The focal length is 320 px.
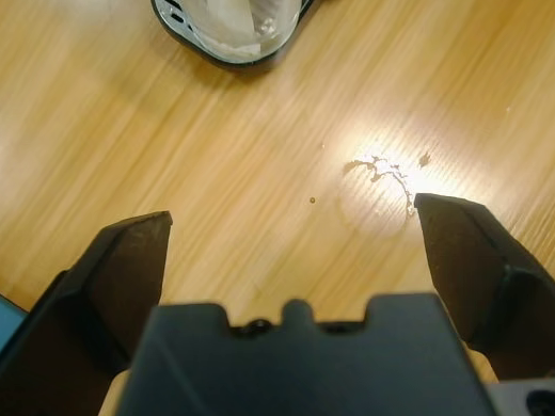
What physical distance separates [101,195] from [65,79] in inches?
3.02

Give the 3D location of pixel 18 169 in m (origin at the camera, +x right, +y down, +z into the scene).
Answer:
(-0.162, -0.024, 0.208)

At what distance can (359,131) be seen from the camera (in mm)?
211

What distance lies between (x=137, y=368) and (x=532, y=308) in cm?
8.3

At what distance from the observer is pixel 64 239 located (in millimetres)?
205

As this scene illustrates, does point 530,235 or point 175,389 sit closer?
point 175,389

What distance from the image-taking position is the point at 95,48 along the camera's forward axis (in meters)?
0.21

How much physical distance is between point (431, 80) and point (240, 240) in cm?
16.6

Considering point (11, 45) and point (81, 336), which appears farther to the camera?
point (11, 45)

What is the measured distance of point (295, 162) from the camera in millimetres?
210

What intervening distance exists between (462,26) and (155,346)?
26.4 centimetres

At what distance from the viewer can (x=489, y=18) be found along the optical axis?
0.714 ft

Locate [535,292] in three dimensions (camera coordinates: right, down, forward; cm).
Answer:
(5.9, 1.9, 6.8)

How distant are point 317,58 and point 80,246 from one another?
194 millimetres

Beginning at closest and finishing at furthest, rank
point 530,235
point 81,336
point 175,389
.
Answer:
point 175,389, point 81,336, point 530,235

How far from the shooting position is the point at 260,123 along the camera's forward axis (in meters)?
0.21

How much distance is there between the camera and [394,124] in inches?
8.35

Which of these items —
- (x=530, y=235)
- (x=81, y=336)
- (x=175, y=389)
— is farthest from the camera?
(x=530, y=235)

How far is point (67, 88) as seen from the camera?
0.21m

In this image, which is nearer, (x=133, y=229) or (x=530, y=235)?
(x=133, y=229)

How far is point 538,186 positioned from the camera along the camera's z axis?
20.9cm

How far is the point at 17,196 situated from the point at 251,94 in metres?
0.16

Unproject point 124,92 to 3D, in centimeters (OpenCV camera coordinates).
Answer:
(-9.7, -7.3, 21.2)
